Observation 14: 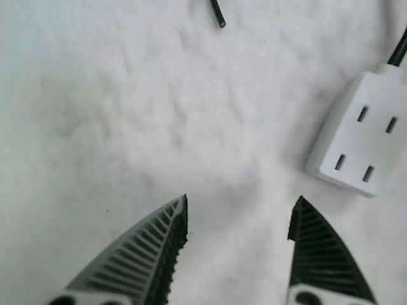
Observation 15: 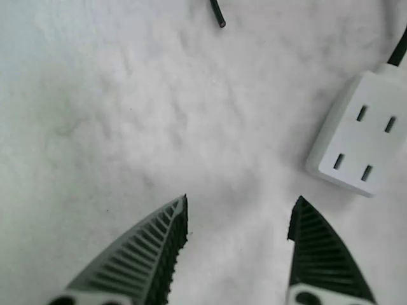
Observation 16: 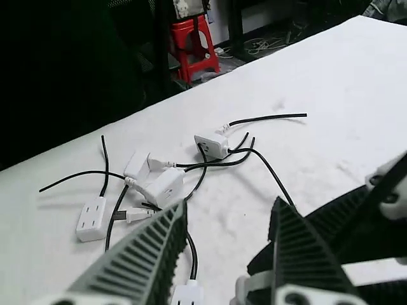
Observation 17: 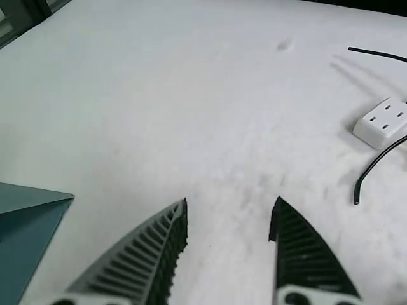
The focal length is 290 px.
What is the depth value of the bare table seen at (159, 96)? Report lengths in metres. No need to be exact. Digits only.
0.31
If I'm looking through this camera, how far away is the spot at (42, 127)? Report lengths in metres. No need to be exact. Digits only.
0.30
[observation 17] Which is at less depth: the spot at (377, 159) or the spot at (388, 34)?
spot at (377, 159)
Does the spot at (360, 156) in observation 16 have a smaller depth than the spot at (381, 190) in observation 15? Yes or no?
no
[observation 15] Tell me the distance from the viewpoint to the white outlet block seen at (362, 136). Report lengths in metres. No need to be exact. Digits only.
0.12
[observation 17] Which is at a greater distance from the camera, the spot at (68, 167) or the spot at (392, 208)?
spot at (68, 167)
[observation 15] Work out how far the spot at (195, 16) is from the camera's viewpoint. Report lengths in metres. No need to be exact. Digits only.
0.15
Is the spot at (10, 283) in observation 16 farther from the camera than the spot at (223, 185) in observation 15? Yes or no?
yes
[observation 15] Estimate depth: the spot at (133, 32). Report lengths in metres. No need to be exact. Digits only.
0.16
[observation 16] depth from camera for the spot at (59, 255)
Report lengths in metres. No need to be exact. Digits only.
0.32
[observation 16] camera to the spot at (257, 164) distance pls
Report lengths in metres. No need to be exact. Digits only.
0.38
